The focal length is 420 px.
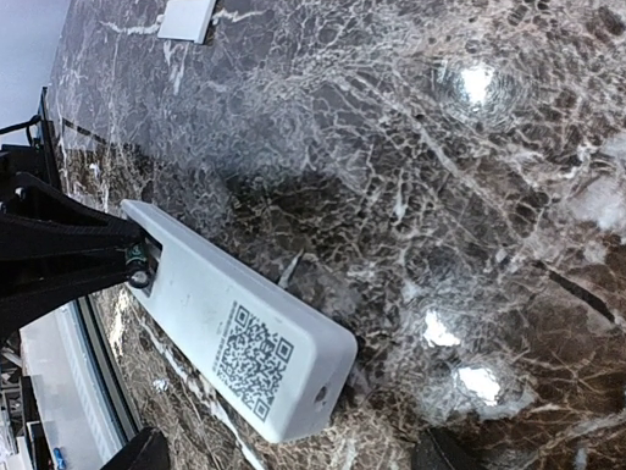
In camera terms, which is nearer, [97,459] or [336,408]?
[336,408]

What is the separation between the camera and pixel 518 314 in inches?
3.31

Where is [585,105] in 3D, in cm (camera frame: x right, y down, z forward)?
(5.8, -2.7, 7.3)

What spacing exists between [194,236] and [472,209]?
11.0 centimetres

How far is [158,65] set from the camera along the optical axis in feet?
0.714

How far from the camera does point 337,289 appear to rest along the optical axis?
0.122 metres

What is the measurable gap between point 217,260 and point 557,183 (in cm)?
10.5

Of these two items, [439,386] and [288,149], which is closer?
[439,386]

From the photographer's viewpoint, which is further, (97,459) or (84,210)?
(97,459)

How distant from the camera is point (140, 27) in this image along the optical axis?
0.797 ft

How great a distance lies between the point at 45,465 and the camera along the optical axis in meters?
0.648

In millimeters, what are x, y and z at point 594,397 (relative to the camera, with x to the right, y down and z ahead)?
(60, 34, 70)

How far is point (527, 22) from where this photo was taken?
80mm

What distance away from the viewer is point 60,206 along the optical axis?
169mm

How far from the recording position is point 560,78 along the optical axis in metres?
0.076

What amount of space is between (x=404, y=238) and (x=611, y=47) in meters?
0.069

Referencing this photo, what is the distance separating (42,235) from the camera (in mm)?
142

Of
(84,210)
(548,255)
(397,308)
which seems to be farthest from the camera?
(84,210)

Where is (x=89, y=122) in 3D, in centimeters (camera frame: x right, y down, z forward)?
(-19.5, -9.9, 32.2)

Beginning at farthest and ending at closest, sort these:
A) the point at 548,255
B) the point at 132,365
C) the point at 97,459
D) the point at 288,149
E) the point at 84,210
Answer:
the point at 97,459, the point at 132,365, the point at 84,210, the point at 288,149, the point at 548,255

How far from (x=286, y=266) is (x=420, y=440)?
0.229 ft

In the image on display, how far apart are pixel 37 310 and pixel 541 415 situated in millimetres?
184

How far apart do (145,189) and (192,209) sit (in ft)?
0.189
